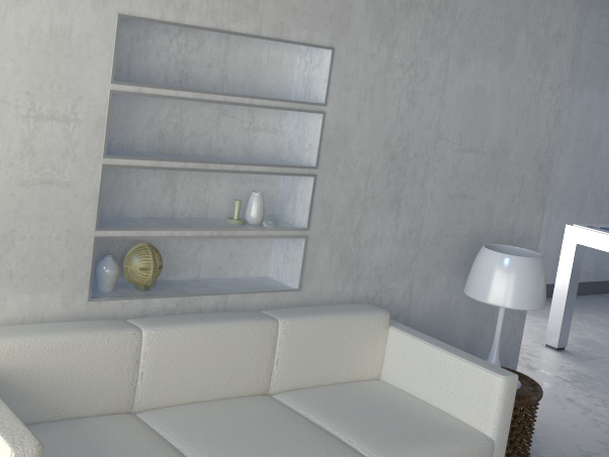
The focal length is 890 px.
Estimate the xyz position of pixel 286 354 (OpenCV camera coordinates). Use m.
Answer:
(-0.07, 0.47, 3.37)

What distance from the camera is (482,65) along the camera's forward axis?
4.02 meters

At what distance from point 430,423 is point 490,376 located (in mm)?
275

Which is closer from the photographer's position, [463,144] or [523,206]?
[463,144]

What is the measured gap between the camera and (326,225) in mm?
3665

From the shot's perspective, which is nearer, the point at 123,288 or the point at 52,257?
the point at 52,257

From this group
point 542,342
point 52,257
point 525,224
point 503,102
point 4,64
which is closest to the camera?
point 4,64

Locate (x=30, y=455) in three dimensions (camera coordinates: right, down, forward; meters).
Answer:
(-0.66, 0.55, 2.15)

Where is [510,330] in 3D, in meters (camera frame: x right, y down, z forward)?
(1.04, 0.51, 4.57)

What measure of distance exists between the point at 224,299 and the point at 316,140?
0.73m

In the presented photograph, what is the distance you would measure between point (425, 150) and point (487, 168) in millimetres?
423

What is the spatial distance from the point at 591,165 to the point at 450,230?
377 cm

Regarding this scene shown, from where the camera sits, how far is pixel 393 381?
12.0ft

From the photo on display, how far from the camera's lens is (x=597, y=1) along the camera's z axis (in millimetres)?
7040

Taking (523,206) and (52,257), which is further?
(523,206)

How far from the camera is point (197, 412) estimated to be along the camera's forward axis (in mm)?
3061

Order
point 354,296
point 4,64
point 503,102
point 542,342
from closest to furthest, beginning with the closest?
point 4,64 → point 354,296 → point 503,102 → point 542,342

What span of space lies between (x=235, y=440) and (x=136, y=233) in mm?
799

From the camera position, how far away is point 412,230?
3979mm

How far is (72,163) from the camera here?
2930 mm

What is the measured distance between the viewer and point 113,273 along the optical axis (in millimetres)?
3200

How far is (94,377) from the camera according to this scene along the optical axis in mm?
2884

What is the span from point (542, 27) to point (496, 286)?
4.26 ft
